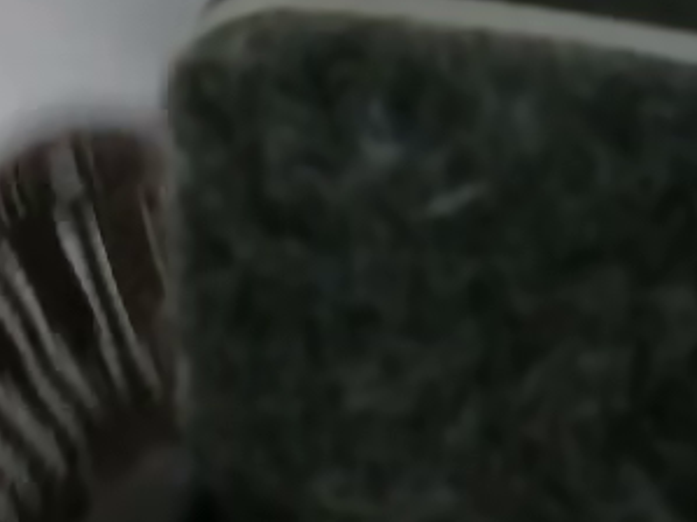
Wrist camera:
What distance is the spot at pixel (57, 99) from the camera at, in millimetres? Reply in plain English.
The depth of the spot at pixel (57, 99) is 602 millimetres.
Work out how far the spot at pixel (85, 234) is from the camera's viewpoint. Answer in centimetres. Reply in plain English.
Measured from the camera, the spot at pixel (85, 234) is 50.6 centimetres away.
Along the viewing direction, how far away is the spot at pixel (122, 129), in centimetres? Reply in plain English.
The range from the camera to the spot at pixel (122, 129) is 53.0 centimetres.
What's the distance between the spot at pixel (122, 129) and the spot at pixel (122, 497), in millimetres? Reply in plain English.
The real-world distance between the spot at pixel (122, 129) and the spot at pixel (122, 497) is approximately 432 millimetres.
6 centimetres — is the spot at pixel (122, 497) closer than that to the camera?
no
